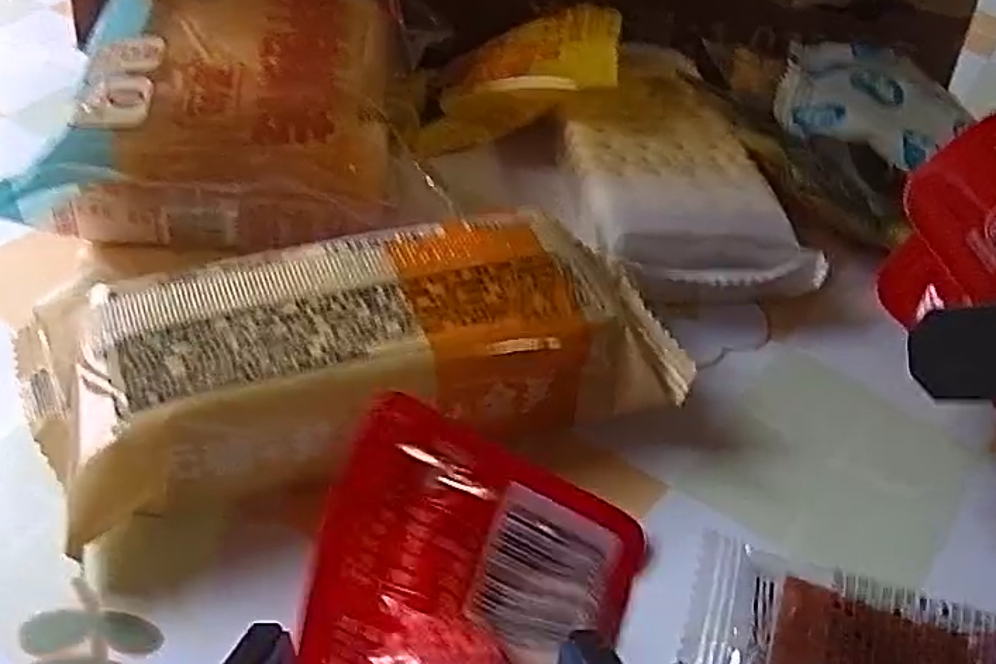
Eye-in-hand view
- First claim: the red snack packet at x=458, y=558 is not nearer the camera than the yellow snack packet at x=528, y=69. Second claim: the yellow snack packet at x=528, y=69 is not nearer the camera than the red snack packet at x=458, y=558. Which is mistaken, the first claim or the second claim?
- The first claim
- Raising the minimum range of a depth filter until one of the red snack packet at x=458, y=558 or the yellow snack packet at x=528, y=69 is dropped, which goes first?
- The red snack packet
